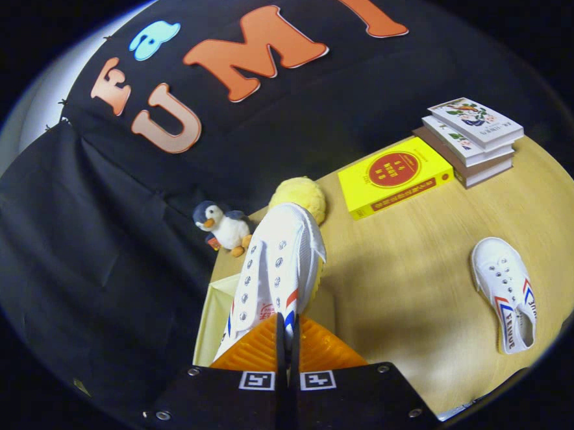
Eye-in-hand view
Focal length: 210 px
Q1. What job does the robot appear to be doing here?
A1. Moving a pair of shoes

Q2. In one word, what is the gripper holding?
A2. Shoe

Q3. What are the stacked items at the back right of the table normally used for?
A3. They look like books, which are normally used for reading.

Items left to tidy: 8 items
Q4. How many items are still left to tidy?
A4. There are 8 items left to tidy.

Q5. Quick one: depth of the penguin plush seen at <224, 227>? In meters, please. Use a full sentence.
A5. The penguin plush seen at <224, 227> has a depth from the camera of 0.635 meters.

Q6. hey which is further back, the wooden table seen at <410, 277> or the yellow fluffy ball seen at <300, 196>
Use a full sentence.
A6. Of the wooden table seen at <410, 277> and the yellow fluffy ball seen at <300, 196>, the one farther from the camera is the yellow fluffy ball.

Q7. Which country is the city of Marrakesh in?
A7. Morocco

